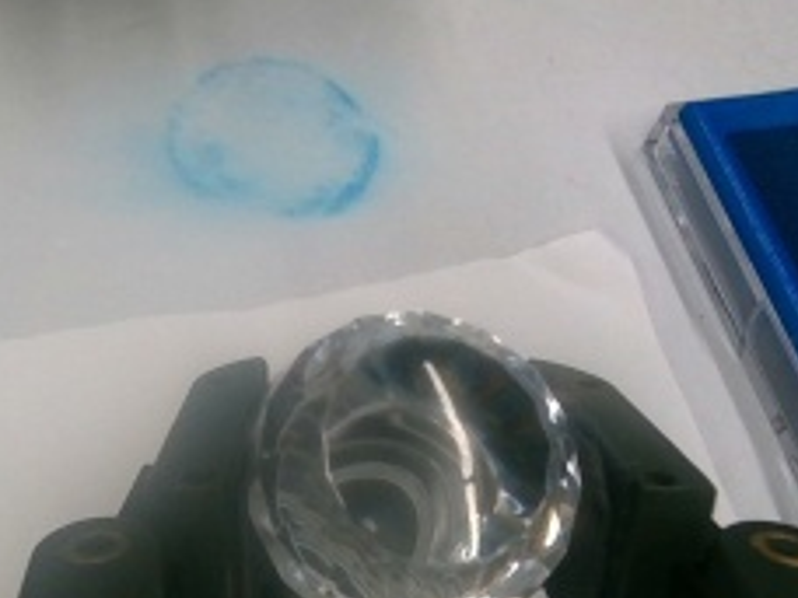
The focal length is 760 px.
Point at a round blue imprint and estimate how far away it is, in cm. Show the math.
Pixel: (271, 138)
Opposite edges: (172, 112), (377, 159)
Apparent size = √((377 − 172)² + (159 − 112)²) = 210 px
Actual size ≈ 4.8 cm
Distance = focal length × actual size ÷ apparent size = 760 × 4.8 ÷ 210 = 17.4 cm
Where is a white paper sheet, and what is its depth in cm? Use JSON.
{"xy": [40, 410], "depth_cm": 14.5}
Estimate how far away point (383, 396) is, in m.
0.094
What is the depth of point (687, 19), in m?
0.199
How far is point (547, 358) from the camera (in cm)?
15.7
